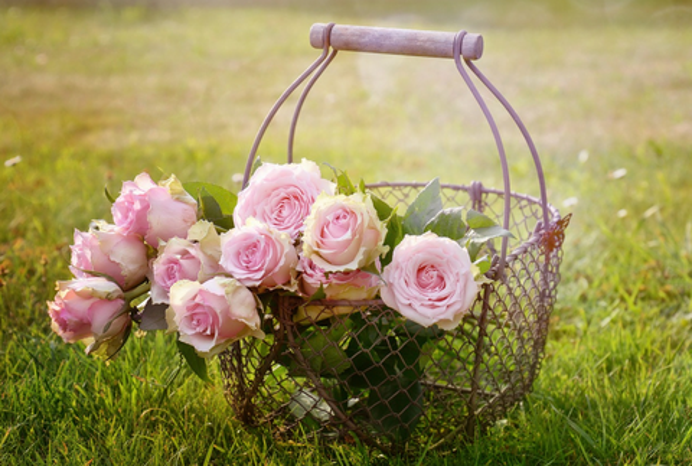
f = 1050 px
In real life, the wooden basket handle is about 13 cm long.
The breadth of the rose bud at <154, 209> is about 6 cm.
The bouquet of roses at <264, 256> lies at a distance from the pink rose bloom at <281, 195> of about 5 cm.
The real-world width of the rusty metal basket at <374, 336> is close to 26 cm.
A grasp on the pink rose bloom at <281, 195> requires a jaw opening of about 7 cm.
